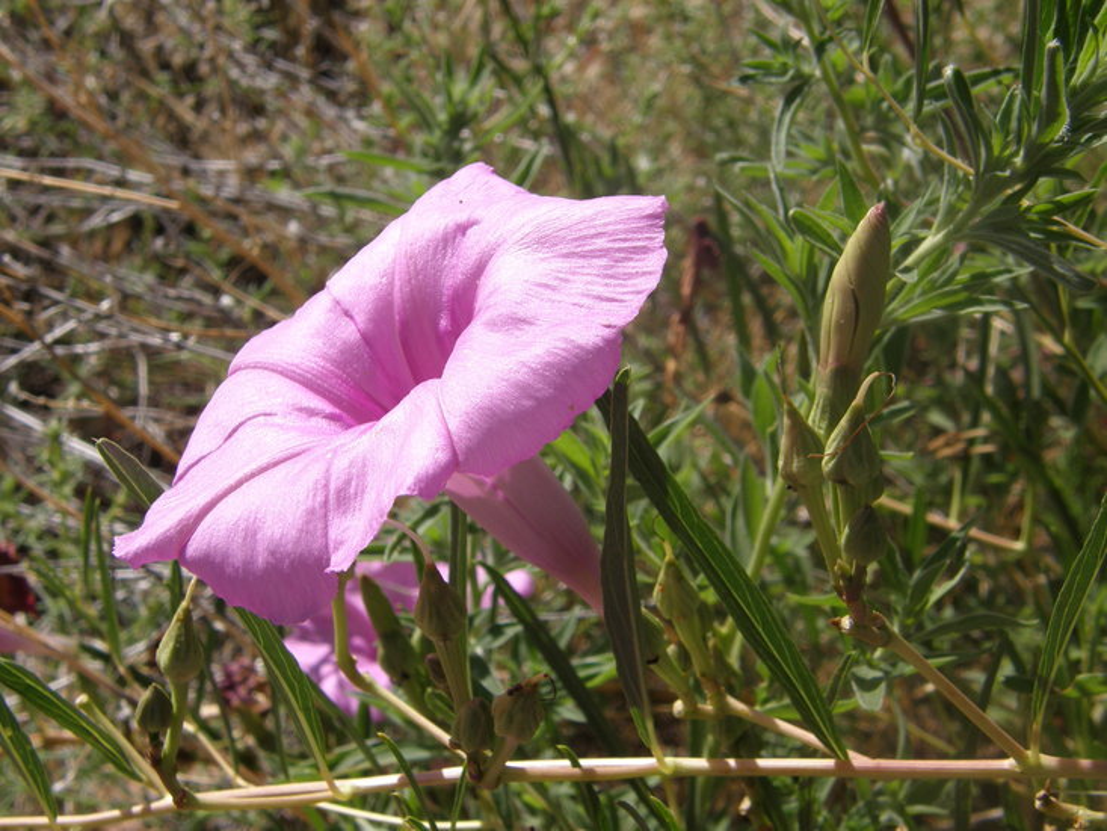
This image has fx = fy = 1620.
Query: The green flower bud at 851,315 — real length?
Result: 0.026 m.
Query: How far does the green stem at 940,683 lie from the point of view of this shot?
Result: 0.177 m.
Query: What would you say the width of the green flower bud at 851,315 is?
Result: 0.006 m.
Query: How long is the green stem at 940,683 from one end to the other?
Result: 0.026 m.
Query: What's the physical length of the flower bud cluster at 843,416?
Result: 0.044 m.
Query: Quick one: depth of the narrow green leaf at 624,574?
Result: 0.184 m.
